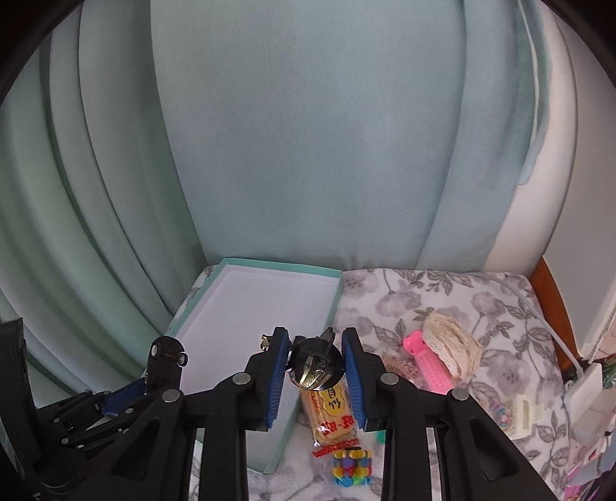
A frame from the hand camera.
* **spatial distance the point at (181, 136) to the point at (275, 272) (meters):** 0.267
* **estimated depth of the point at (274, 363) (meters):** 0.087
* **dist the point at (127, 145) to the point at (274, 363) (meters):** 0.341
